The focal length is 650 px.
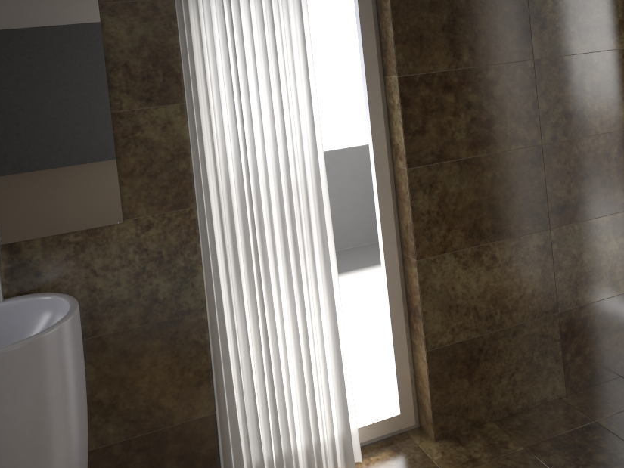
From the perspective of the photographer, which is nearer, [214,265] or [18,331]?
[18,331]

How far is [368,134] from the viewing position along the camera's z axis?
2.58 meters

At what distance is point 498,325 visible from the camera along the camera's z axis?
2810 millimetres

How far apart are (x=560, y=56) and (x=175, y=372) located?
76.2 inches

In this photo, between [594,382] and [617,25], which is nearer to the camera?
[617,25]

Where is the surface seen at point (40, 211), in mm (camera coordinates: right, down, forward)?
(-852, -73, 2113)

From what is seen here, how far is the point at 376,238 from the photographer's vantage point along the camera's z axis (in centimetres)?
546

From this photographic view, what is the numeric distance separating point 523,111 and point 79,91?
67.7 inches

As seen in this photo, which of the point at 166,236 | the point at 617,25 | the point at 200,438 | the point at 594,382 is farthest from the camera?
the point at 594,382

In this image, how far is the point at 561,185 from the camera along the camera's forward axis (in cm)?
278

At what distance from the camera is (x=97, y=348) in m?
2.28

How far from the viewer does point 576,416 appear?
2.85 metres

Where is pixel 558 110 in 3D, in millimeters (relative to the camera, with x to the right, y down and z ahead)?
(1041, -509, 2705)

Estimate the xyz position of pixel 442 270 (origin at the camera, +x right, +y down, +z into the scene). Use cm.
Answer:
(51, 14, 267)

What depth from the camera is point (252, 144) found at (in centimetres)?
226

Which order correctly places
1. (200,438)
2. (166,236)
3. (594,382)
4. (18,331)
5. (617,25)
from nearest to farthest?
(18,331), (166,236), (200,438), (617,25), (594,382)

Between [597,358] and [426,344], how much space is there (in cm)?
86

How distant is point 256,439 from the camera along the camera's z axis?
2477 millimetres

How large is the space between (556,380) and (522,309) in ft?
1.18

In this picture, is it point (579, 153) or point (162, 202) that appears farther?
point (579, 153)

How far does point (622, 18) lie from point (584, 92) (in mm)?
392

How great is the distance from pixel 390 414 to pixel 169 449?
0.89m

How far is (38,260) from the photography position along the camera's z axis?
215 cm
